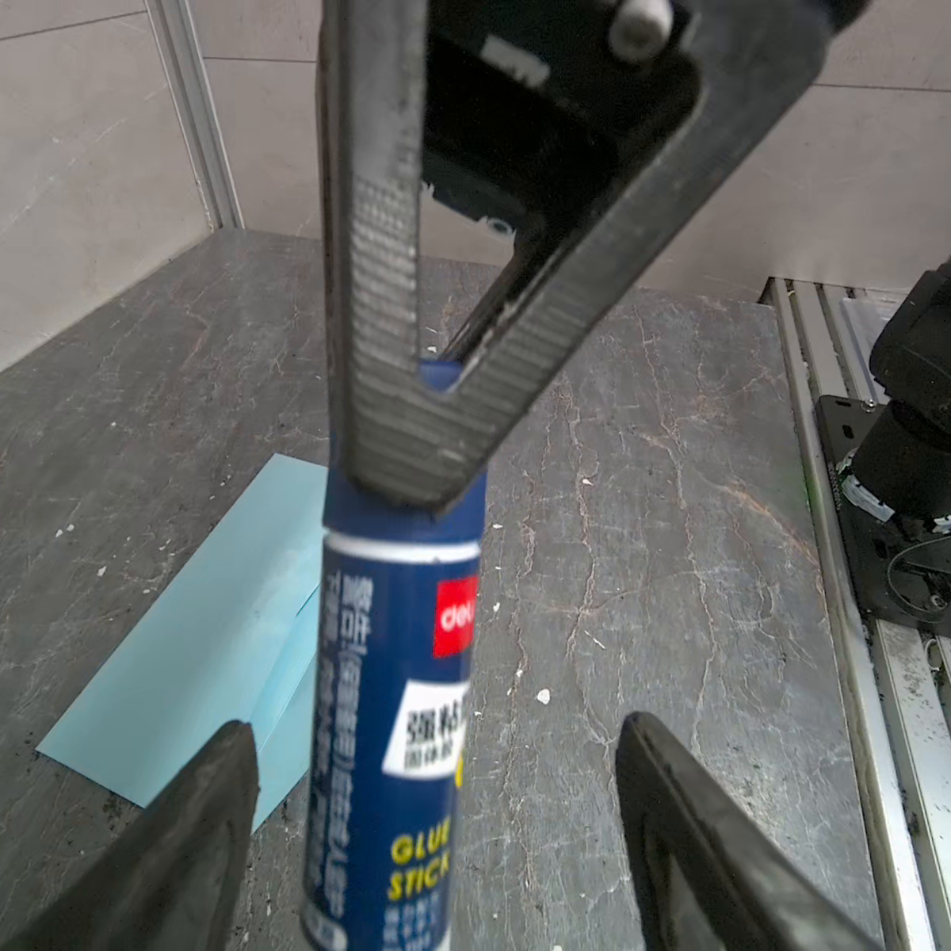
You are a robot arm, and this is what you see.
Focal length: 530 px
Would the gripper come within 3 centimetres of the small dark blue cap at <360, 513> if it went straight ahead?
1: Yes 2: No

2

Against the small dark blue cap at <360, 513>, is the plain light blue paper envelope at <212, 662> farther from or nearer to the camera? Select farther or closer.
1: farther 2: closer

1

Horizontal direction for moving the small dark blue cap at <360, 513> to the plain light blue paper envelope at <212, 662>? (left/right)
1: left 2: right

1

